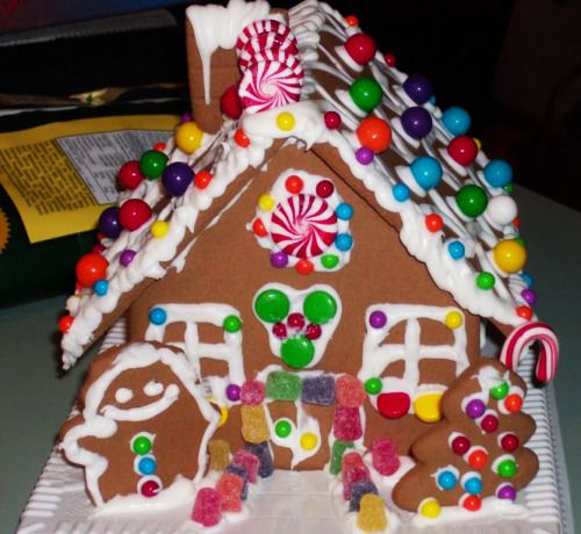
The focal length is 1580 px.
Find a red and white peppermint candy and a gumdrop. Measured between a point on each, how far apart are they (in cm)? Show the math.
Red and white peppermint candy: at (303, 225), depth ≈ 57.9 cm
Gumdrop: at (207, 507), depth ≈ 59.0 cm
Gap across the image ≈ 11.1 cm
Depth gap = 59.0 − 57.9 = 1.1 cm
Distance = √(gap across the image² + depth gap²) = √(11.1² + 1.1²) = 11.2 cm
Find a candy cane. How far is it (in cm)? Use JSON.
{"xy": [525, 341], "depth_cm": 58.2}
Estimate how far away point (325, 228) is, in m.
0.58
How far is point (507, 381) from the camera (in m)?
0.58
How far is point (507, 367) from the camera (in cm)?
59.1
